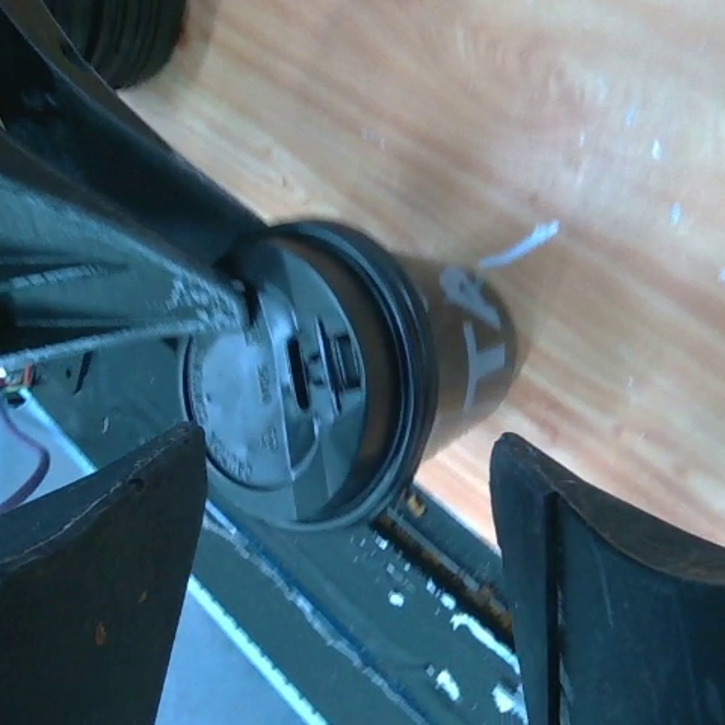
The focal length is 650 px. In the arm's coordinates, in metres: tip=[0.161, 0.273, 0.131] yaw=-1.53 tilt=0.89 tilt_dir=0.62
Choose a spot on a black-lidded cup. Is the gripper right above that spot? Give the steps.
Black-lidded cup: at (333, 393)
Spot straight below the gripper: (386, 421)
Gap right in the image ~ -0.013 m
Gap up in the image ~ 0.007 m
Image right, in the arm's axes = (cos(yaw), sin(yaw)) = (cos(-1.53), sin(-1.53)) = (0.041, -0.999)
Image up, in the arm's axes = (-sin(yaw), cos(yaw)) = (0.999, 0.041)
Move = gap right * image right + gap up * image up = -0.013 * (0.041, -0.999) + 0.007 * (0.999, 0.041) = (0.006, 0.013) m
New position = tip + move = (0.161, 0.273) + (0.006, 0.013) = (0.167, 0.286) m
Distance to move = sqrt(0.006**2 + 0.013**2) = 0.014 m
Lined up (within 0.02 m)? 0.014 < 0.02, so yes
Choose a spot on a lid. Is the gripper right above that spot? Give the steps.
Lid: at (292, 381)
Spot straight below the gripper: (386, 421)
Gap right in the image ~ -0.027 m
Gap up in the image ~ 0.008 m
Image right, in the arm's axes = (cos(yaw), sin(yaw)) = (cos(-1.53), sin(-1.53)) = (0.041, -0.999)
Image up, in the arm's axes = (-sin(yaw), cos(yaw)) = (0.999, 0.041)
Move = gap right * image right + gap up * image up = -0.027 * (0.041, -0.999) + 0.008 * (0.999, 0.041) = (0.007, 0.027) m
New position = tip + move = (0.161, 0.273) + (0.007, 0.027) = (0.168, 0.300) m
Distance to move = sqrt(0.007**2 + 0.027**2) = 0.028 m
Lined up (within 0.02 m)? 0.028 >= 0.02, so no
